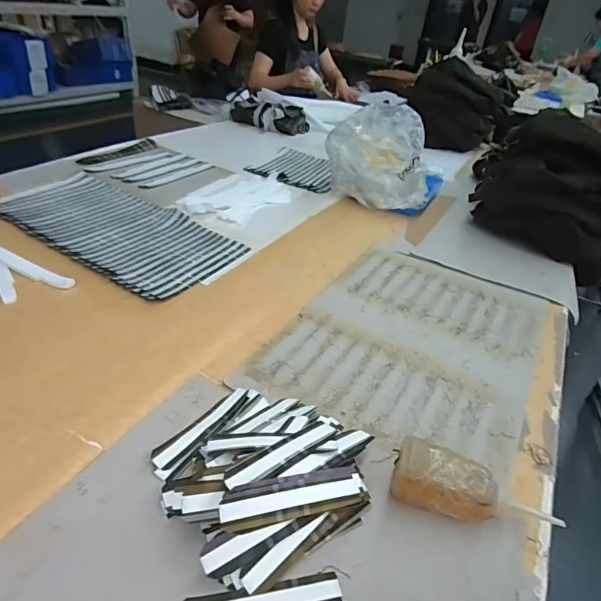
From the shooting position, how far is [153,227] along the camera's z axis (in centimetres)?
91.1

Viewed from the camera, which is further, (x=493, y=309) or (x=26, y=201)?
(x=26, y=201)

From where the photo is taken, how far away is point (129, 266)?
0.786m

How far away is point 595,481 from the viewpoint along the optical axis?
140.4cm

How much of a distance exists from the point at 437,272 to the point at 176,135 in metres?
0.924

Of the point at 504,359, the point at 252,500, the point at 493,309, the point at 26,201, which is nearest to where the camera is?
the point at 252,500

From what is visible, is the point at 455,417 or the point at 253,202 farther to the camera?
the point at 253,202

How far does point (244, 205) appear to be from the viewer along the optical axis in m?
1.039

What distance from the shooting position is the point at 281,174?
119.9cm

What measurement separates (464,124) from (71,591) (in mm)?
1605

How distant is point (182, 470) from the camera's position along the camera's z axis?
0.482 meters

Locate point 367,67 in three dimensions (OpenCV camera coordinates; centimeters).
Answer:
(38.1, -132.7, 249.0)

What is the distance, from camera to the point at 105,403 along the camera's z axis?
540 mm

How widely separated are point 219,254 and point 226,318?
203 mm

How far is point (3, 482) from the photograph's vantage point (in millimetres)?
446

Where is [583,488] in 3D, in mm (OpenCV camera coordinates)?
(922, 613, 1429)

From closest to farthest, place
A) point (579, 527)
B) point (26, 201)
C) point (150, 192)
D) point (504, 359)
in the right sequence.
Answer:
point (504, 359) → point (26, 201) → point (150, 192) → point (579, 527)

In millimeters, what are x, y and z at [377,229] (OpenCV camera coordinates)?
(179, -164, 1014)

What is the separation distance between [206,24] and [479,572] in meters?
2.712

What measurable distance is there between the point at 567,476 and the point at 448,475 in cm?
132.5

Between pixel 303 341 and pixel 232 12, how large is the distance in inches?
93.57

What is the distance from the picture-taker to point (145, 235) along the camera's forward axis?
88.2 centimetres
